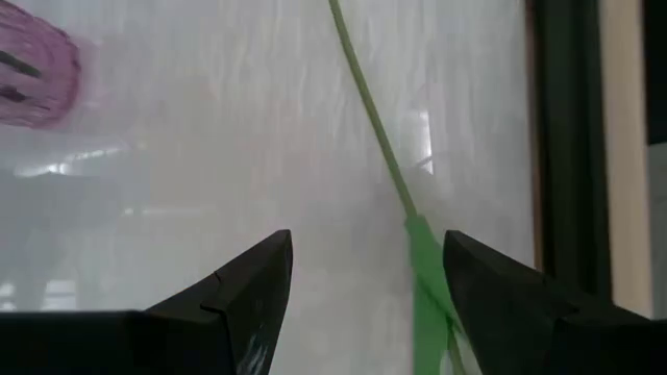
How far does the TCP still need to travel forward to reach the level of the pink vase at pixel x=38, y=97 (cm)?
10.1 centimetres
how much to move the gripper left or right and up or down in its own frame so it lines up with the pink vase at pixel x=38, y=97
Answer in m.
0.183 metres to the left, 0.038 metres up
